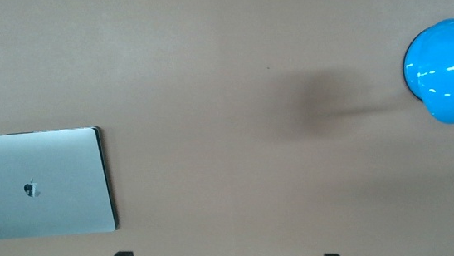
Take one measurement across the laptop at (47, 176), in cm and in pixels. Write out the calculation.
Physical size ~ 21.1 cm
Endpoints: (44, 131), (51, 234)
Size in the image = sqrt((51 - 44)**2 + (234 - 131)**2) = 103 px
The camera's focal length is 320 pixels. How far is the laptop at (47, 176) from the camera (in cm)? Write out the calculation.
Distance from the camera = focal length * physical size / size in the image = 320 * 21.1 / 103 = 65.6 cm
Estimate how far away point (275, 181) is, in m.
0.62
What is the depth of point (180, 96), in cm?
59.4
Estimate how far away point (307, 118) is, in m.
0.60
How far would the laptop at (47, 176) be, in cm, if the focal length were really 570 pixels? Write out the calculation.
Distance from the camera = focal length * physical size / size in the image = 570 * 21.1 / 103 = 116.8 cm
